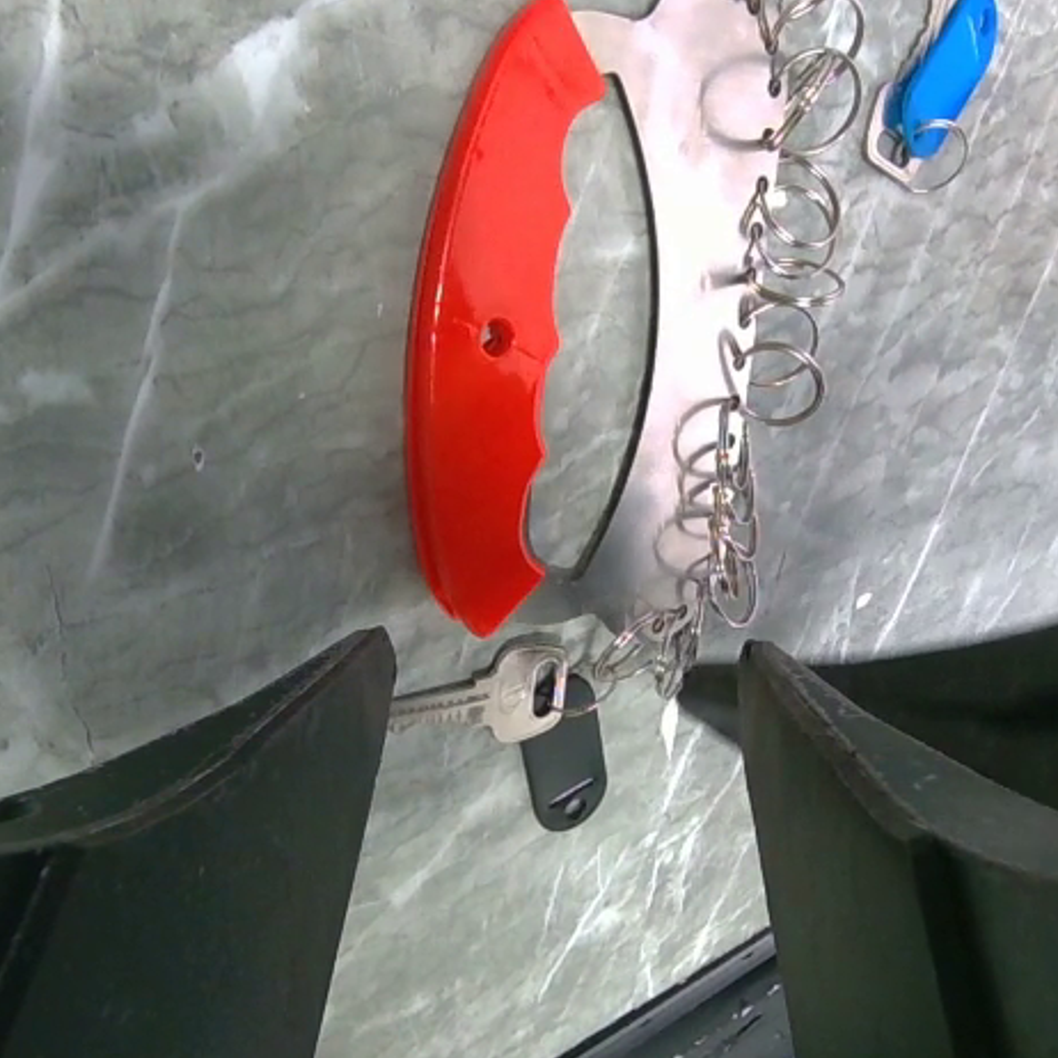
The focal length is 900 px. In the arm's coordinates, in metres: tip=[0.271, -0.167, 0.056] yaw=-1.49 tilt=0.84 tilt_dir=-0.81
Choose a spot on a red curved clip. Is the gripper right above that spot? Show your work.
Red curved clip: pixel (486, 335)
Where the gripper would land: (444, 580)
Offset right in the image ≈ 0.014 m
Offset up in the image ≈ 0.045 m
Image right, in the arm's axes = (cos(yaw), sin(yaw)) = (cos(-1.49), sin(-1.49)) = (0.081, -0.997)
Image up, in the arm's axes = (-sin(yaw), cos(yaw)) = (0.997, 0.081)
Move = offset right × image right + offset up × image up = 0.014 × (0.081, -0.997) + 0.045 × (0.997, 0.081) = (0.046, -0.010) m
Goal = tip + move = (0.271, -0.167) + (0.046, -0.010) = (0.317, -0.177) m
Distance to move = √(0.046² + (-0.010)²) = 0.047 m
Lined up (within 0.02 m)? 0.047 ≥ 0.02, so no
